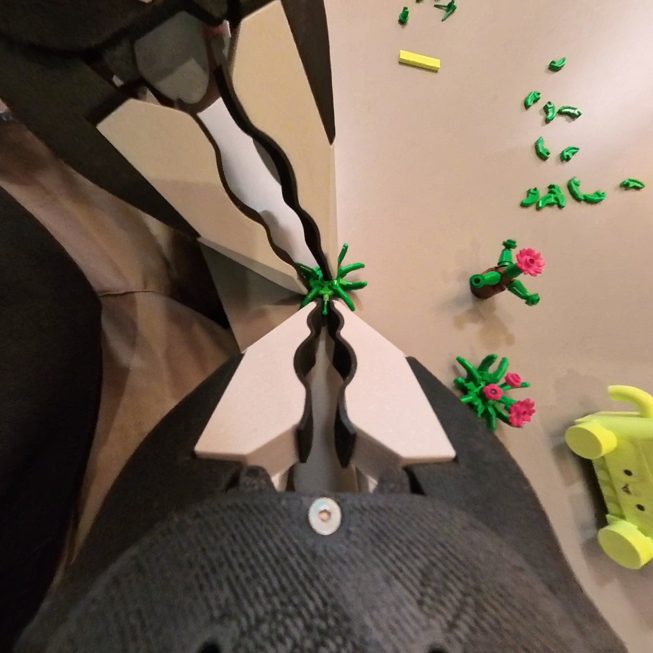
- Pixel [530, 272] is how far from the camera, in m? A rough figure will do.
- 0.14 metres, roughly.
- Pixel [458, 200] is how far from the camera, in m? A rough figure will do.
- 0.19 metres, roughly.
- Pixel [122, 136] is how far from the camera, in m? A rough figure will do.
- 0.08 metres, roughly.
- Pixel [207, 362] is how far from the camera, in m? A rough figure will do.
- 0.19 metres, roughly.
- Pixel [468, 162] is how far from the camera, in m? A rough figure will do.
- 0.20 metres, roughly.
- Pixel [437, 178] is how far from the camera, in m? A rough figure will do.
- 0.19 metres, roughly.
